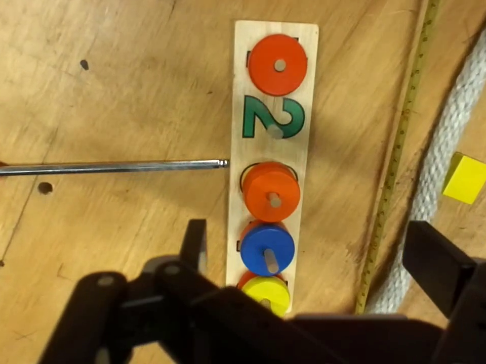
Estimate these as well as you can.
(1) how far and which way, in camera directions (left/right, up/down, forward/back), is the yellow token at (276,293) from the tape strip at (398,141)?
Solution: left by 8.2cm, down by 11.1cm, forward by 2.1cm
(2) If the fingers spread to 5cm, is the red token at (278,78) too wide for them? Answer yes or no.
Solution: no
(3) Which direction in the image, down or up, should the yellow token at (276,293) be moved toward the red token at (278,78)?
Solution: up
